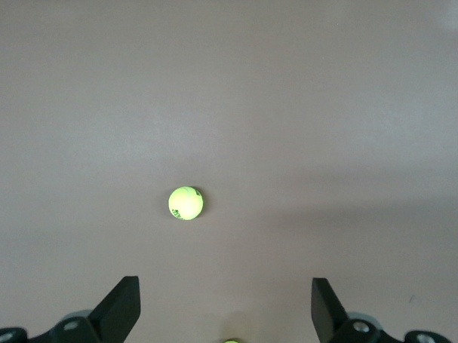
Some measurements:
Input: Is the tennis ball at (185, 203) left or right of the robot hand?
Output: left
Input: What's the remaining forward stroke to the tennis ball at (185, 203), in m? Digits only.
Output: 0.415
